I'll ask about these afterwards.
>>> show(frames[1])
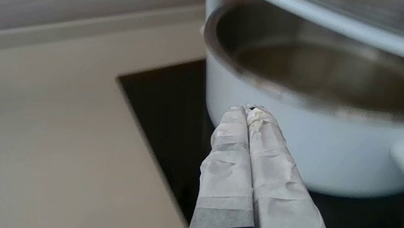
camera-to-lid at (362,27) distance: 21 centimeters
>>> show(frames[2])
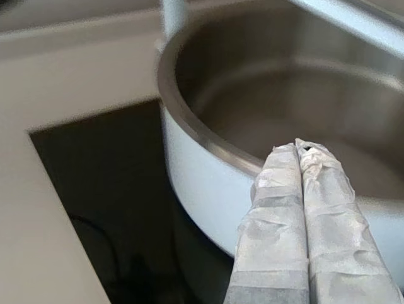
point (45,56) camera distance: 56 centimeters
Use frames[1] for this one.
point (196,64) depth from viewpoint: 50 centimeters
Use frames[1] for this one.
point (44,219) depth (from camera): 27 centimeters
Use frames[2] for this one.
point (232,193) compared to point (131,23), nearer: Point (232,193)
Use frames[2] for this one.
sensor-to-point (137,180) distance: 38 centimeters
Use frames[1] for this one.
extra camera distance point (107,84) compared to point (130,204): 17 centimeters
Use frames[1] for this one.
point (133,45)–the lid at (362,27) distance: 44 centimeters
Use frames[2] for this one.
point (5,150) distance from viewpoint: 42 centimeters
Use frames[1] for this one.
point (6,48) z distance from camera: 55 centimeters
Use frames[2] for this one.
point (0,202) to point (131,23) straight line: 34 centimeters
